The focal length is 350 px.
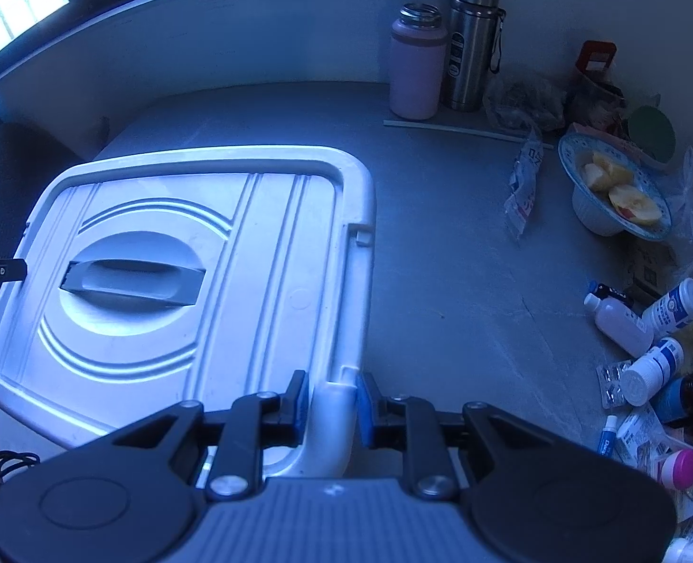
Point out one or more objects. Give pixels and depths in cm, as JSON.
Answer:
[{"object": "storage-box lid", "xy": [186, 283], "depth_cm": 17.4}]

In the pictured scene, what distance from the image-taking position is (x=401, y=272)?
391mm

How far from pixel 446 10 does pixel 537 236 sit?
376 mm

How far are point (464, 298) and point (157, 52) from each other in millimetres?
710

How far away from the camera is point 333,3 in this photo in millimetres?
445

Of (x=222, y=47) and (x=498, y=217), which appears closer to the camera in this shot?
(x=498, y=217)

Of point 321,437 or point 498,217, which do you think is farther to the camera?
point 498,217

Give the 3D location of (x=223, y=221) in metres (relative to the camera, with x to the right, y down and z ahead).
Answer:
(-0.069, -0.034, 0.188)

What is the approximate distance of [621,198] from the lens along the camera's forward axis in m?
0.34

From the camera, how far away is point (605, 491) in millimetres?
44

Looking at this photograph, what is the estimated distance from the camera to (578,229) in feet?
1.35

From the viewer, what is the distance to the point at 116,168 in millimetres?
207

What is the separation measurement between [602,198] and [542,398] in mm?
257

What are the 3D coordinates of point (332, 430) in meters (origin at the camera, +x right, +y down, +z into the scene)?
(-0.005, 0.055, 0.123)

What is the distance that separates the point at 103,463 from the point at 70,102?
98.0 cm

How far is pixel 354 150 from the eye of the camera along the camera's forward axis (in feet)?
1.61

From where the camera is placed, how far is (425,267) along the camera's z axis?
1.290ft

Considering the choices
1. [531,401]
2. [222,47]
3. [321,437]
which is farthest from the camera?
[222,47]
